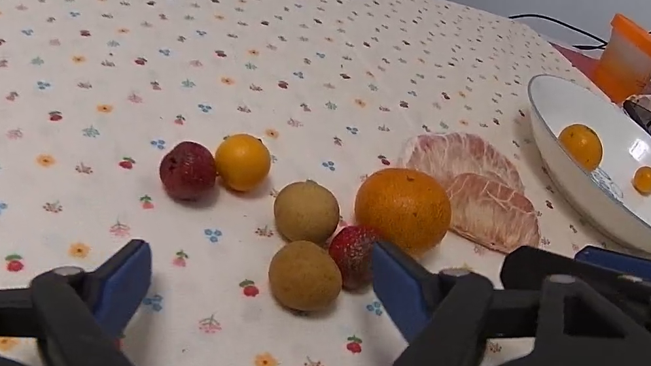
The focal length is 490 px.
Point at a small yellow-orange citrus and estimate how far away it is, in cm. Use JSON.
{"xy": [244, 161], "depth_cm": 21.2}
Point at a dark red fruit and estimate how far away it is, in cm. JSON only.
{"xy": [188, 171], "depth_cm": 19.7}
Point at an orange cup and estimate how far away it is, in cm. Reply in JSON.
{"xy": [629, 57], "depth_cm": 49.8}
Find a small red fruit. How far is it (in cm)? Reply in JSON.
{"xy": [354, 253], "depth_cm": 18.5}
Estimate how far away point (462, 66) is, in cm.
42.7
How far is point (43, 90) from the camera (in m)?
0.236
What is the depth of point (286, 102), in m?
0.291
